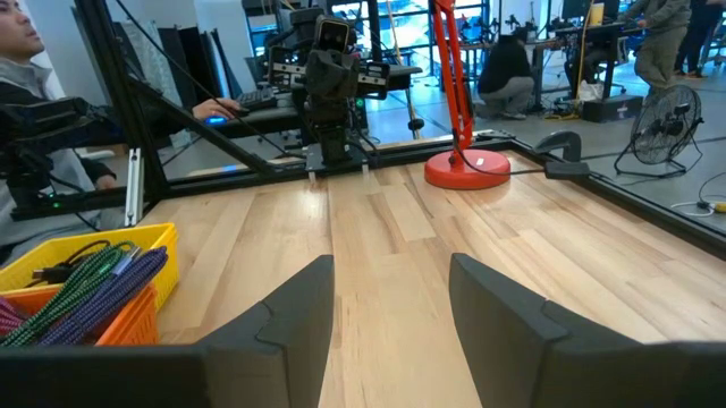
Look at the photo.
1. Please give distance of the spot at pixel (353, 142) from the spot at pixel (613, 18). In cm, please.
approx 458.0 cm
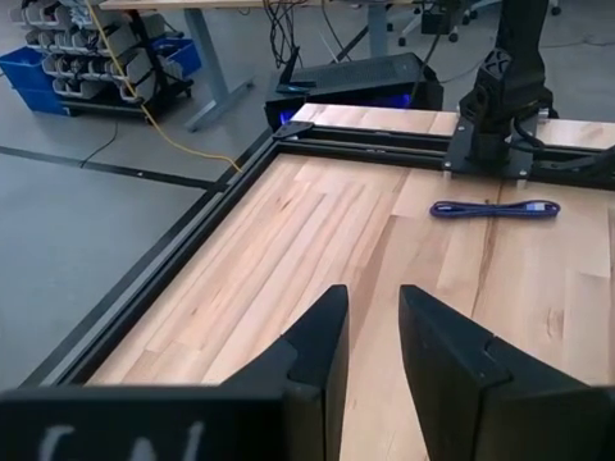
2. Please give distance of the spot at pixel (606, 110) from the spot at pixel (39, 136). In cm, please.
approx 390.5 cm
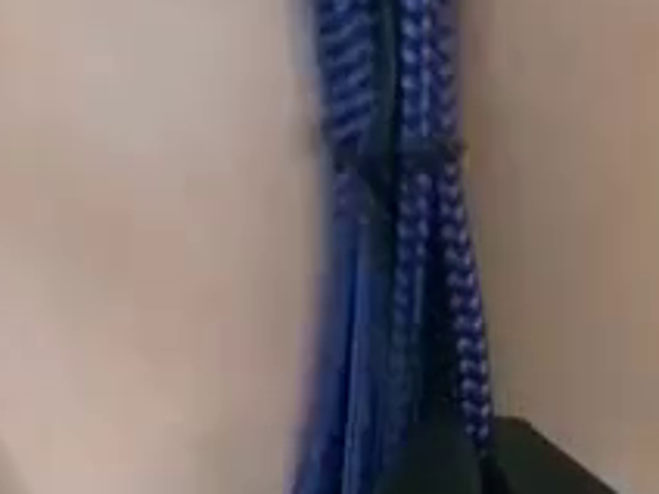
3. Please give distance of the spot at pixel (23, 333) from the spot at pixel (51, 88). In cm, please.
approx 3.3 cm
